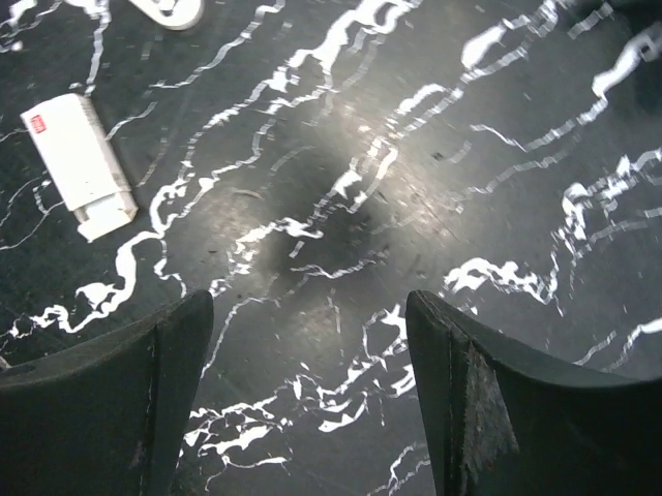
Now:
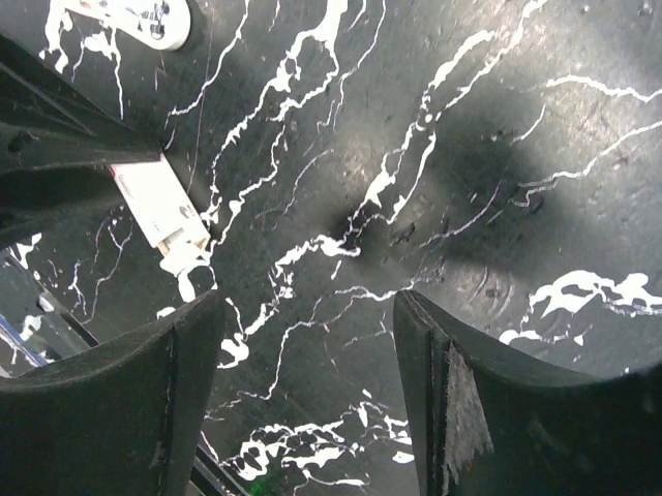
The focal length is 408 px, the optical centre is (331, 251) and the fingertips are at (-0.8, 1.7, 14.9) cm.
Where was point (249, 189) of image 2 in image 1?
[225, 168]
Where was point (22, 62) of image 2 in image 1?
out of view
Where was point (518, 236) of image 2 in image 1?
[443, 230]
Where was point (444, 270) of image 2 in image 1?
[388, 254]
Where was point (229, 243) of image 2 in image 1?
[191, 217]
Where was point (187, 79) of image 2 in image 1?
[182, 59]
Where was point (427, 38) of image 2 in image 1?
[401, 79]
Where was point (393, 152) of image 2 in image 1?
[361, 156]
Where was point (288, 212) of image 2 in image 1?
[260, 194]
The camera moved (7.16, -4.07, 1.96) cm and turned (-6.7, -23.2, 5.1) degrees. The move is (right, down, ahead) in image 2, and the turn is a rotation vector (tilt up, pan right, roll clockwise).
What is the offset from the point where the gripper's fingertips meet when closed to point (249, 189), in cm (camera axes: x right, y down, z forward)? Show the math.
Same point in image 1: (225, 168)
Lens distortion: small
Without the rotation = (225, 168) rotated by (6.7, 23.2, -5.1) degrees = (383, 122)
Parallax in x = 383 - 249 = 134 px
Pixels from centre = 383 - 331 = 52 px
Depth = (focal length * move right - pixels from centre * move ahead) / parallax = (408 * 7.16 - 52 * 1.96) / 134 = (2921.28 - 101.92) / 134 = 2819.36 / 134 = 21.0 cm
Right of the camera = (x - centre x) * depth / focal length = (249 - 331) * 21.0 / 408 = -4.2 cm
Down from the camera = (y - centre y) * depth / focal length = (189 - 251) * 21.0 / 408 = -3.2 cm
From the fingertips = (right, down, depth) - fingertips = (-4.2, -3.2, 21.0) - (-0.8, 1.7, 14.9) = (-3.4, -4.9, 6.1) cm
Is that point where the fingertips would close? no
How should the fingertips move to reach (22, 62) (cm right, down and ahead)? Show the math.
Same point in image 1: out of view, so can't triangulate
Estimated depth ≈ 17.5 cm
Right of the camera ≈ -13.5 cm
Down from the camera ≈ -8.2 cm
From the fingertips = (right, down, depth) - fingertips = (-13.5, -8.2, 17.5) - (-0.8, 1.7, 14.9) = (-12.7, -9.9, 2.6) cm
Is that point where the fingertips would close? no
